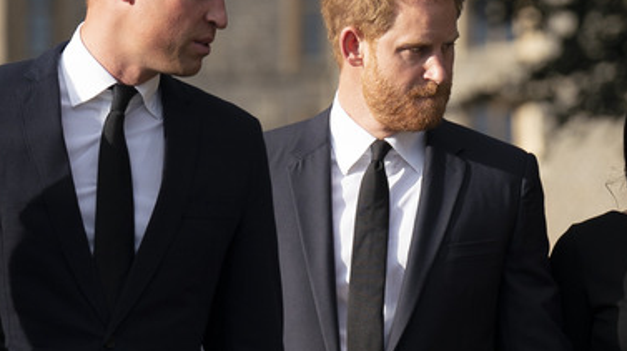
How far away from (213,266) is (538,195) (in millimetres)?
1442

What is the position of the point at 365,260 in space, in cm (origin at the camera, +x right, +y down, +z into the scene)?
(11, 19, 850)

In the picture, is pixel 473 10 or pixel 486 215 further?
pixel 473 10

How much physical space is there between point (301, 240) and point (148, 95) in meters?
0.94

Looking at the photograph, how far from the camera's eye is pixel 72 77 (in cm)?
780

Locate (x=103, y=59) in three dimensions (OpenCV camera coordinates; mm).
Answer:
(-423, -235, 7737)

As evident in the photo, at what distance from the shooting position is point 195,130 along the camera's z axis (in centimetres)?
778

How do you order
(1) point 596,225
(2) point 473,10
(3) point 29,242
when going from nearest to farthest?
(3) point 29,242, (1) point 596,225, (2) point 473,10

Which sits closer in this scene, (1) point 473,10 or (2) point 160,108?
(2) point 160,108

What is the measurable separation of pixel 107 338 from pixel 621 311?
161cm

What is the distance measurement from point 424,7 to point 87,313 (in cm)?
130

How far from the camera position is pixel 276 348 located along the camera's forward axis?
7.76 m

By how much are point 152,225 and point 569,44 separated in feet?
80.2

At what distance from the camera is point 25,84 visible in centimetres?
778

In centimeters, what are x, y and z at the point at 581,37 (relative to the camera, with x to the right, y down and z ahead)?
(224, -115, 3207)

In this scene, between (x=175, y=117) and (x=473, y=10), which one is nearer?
(x=175, y=117)

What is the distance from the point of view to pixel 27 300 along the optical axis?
739 centimetres

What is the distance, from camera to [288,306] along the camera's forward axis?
8646 mm

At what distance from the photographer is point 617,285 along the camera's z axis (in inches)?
339

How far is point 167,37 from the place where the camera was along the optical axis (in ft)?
24.8

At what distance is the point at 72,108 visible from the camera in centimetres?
775

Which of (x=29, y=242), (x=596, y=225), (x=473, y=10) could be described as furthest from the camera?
(x=473, y=10)

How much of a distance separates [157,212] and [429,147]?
146 centimetres
